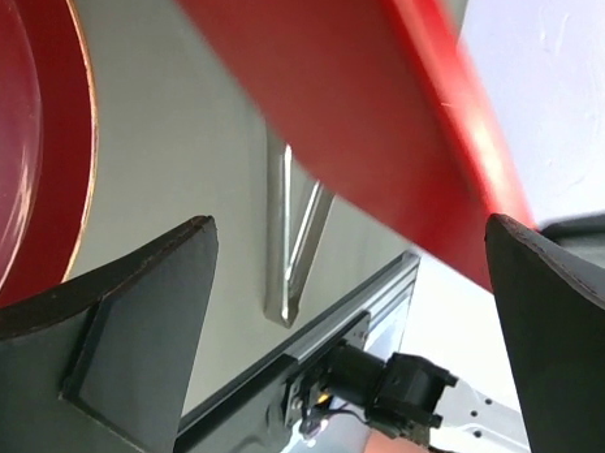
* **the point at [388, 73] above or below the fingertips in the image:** above
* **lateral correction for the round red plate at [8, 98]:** left
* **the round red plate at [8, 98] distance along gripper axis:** 74 mm
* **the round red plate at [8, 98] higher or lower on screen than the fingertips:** higher
